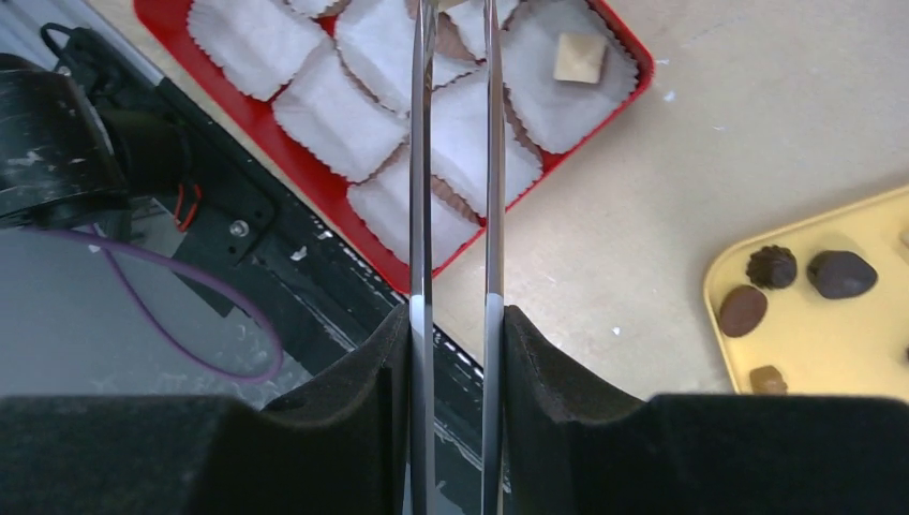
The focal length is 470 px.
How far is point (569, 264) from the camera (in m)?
0.336
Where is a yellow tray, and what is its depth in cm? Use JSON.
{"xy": [834, 342], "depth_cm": 31.5}
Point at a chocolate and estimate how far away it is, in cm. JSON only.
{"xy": [840, 273], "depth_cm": 28.2}
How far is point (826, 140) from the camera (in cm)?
28.4
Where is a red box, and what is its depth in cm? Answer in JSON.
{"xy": [345, 220], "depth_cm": 31.0}
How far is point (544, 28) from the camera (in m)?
0.281
